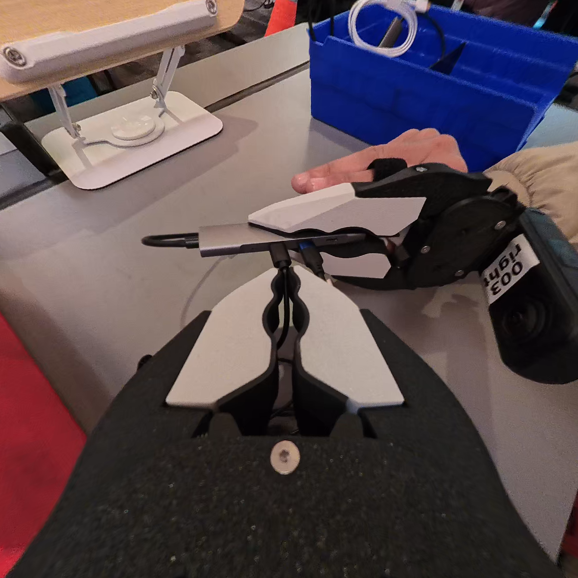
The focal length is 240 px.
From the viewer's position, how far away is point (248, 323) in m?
0.088

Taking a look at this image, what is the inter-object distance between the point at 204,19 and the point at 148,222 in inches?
8.87

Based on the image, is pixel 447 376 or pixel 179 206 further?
pixel 179 206

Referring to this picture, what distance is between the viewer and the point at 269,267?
25.7 cm

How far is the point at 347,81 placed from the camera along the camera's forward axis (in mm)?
318

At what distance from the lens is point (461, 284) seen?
25.0 cm

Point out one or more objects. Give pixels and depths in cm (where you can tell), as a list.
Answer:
- black cable (287, 309)
- blue bin (421, 88): 27.2 cm
- white coiled cable (384, 27)
- flat grey hub (225, 240): 14.0 cm
- white stand (131, 138): 34.6 cm
- grey table (125, 250): 26.6 cm

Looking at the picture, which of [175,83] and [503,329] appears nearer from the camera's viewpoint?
[503,329]

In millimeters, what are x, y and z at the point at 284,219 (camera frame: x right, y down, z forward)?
(-3, -40, 140)

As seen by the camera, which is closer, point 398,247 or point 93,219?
point 398,247

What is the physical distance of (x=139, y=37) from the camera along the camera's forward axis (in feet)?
0.750

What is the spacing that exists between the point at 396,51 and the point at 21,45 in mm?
461

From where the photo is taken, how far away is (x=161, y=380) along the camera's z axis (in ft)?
0.224

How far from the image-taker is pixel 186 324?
226mm

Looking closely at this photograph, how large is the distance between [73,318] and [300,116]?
1.374 ft

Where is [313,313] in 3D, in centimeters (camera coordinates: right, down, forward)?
(1.0, 0.9, 9.3)

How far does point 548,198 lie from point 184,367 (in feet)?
0.893

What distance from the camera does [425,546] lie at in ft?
0.127
